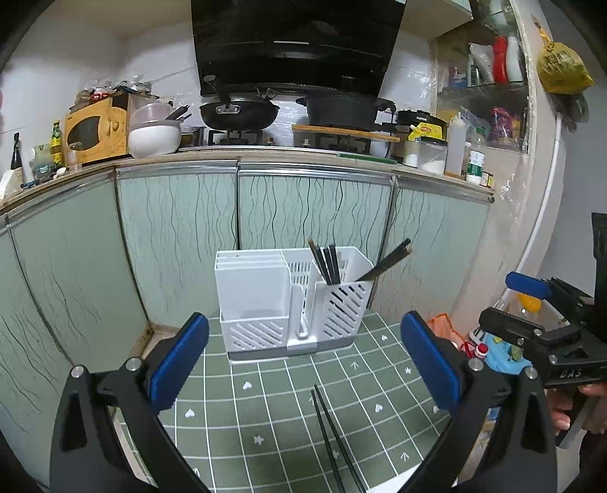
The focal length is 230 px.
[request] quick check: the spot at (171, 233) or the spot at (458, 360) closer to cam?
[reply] The spot at (458, 360).
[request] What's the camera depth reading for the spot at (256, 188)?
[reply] About 62.6 cm.
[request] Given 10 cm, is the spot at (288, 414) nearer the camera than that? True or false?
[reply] False.
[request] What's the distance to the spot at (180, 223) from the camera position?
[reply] About 65.4 cm.
